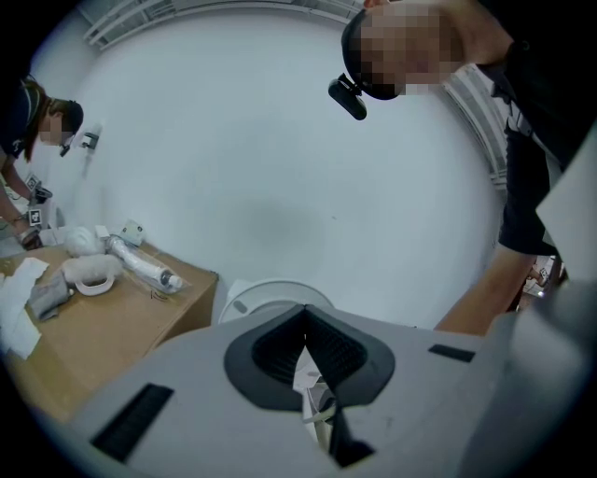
<question>Please identify which of the lid at (x=271, y=293) and point (x=295, y=179) is nearest the camera.</question>
<answer>The lid at (x=271, y=293)</answer>
<question>Please identify which of point (x=351, y=225) and point (x=235, y=160) is nearest the camera.</question>
<answer>Point (x=235, y=160)</answer>
<question>Depth estimate for point (x=344, y=260), please.</question>
<answer>Approx. 24.0 inches</answer>
<question>Estimate, in the real 3D scene, the distance from point (x=344, y=260) to the lid at (x=271, y=293).</question>
<answer>Approx. 15.1 inches</answer>
<question>In this photo, does point (x=272, y=214) lie less than 42 inches from the point the shot was taken from? Reply YES or NO.</question>
<answer>YES</answer>
<question>Please tell me the depth of point (x=235, y=149) as seen from the camera.</question>
<answer>Approx. 19.0 inches</answer>
<question>From this vantage point, how far off is point (x=178, y=178)?</question>
<answer>Approx. 17.9 inches</answer>
<question>Between point (x=178, y=178) and point (x=295, y=179), what's the distance?</question>
<answer>Approx. 19.5 inches</answer>
